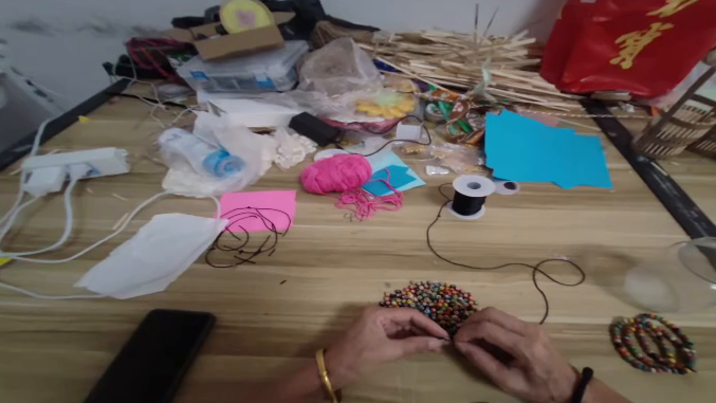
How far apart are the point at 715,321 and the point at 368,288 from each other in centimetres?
41.4

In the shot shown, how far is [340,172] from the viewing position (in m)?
0.509

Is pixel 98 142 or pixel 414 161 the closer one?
pixel 414 161

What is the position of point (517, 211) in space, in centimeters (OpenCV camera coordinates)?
(24.9, 2.0, 48.7)

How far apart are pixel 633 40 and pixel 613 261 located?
2.194 feet

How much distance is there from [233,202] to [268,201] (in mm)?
53

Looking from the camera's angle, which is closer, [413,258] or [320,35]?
[413,258]

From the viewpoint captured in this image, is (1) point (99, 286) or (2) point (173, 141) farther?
(2) point (173, 141)

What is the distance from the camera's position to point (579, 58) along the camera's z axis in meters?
0.722

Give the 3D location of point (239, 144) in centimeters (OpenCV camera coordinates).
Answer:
(-19.5, -12.5, 58.9)

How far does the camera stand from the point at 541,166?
0.573 metres

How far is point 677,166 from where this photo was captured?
547 mm

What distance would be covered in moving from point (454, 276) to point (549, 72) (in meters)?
0.731

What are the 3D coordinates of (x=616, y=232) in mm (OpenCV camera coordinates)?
(377, 60, 434)

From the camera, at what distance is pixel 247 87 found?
713 millimetres

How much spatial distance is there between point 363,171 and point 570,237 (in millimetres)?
334

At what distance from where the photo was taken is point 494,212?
489 millimetres

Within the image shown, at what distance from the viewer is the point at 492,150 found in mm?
591

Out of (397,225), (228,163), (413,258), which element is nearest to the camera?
(413,258)

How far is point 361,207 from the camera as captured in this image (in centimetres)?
51.9

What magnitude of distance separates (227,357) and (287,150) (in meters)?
0.432

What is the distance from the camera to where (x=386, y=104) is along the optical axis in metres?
0.669

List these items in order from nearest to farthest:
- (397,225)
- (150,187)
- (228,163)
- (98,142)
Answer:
(397,225) → (228,163) → (150,187) → (98,142)
